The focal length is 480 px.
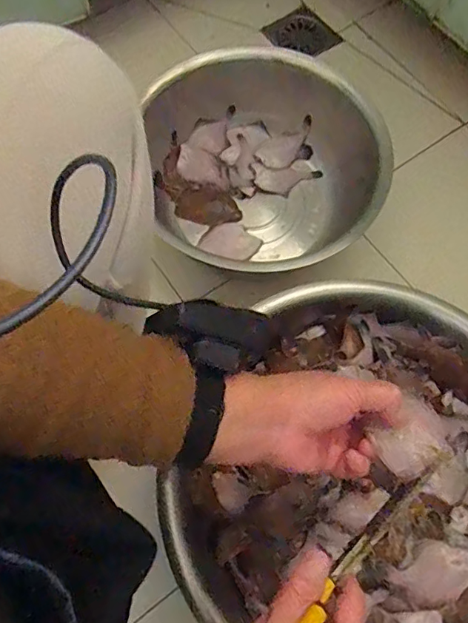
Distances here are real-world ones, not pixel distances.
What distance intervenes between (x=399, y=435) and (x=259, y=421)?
0.109 meters

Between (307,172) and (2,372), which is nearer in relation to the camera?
(2,372)

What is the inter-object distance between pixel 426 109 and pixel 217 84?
0.403m

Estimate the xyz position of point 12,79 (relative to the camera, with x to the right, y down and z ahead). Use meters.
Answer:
(-0.141, -0.147, 0.307)

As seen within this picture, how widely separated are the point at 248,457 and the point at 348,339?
0.310 metres

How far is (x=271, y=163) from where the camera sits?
803 mm

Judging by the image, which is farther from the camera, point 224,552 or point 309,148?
point 309,148

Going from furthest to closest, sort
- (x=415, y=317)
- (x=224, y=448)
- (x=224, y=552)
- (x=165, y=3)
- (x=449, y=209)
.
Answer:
(x=165, y=3) > (x=449, y=209) > (x=415, y=317) > (x=224, y=552) > (x=224, y=448)

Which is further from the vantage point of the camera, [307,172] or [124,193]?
[307,172]

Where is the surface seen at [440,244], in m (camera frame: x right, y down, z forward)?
(0.341, -0.111, 0.798)

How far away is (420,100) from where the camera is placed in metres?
0.903

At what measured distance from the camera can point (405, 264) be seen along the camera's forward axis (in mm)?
776

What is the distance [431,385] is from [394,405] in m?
0.273

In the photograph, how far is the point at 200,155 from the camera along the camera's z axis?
0.793 m

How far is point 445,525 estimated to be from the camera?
0.540 metres

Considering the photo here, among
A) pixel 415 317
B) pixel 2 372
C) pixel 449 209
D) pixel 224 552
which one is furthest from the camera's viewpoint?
pixel 449 209

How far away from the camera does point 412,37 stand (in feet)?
2.915

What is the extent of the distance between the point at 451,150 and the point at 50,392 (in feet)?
2.707

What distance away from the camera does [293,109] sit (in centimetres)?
79.3

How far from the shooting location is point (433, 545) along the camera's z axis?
51.9 cm

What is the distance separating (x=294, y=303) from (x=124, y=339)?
31.9 cm

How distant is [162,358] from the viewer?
0.302 meters

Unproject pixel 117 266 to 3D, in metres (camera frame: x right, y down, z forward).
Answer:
(-0.091, -0.035, 0.378)
